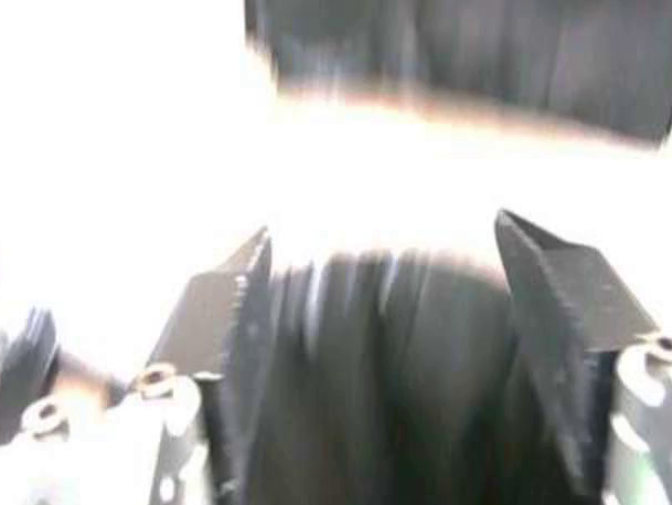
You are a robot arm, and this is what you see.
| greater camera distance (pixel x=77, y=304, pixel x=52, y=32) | pixel x=77, y=304 |
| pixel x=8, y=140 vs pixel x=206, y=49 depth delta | 14.8 centimetres |
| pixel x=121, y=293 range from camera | 65.1 centimetres |
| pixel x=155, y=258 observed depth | 61.1 centimetres |
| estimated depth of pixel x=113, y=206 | 61.4 centimetres |
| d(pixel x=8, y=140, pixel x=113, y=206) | 16.1 centimetres |
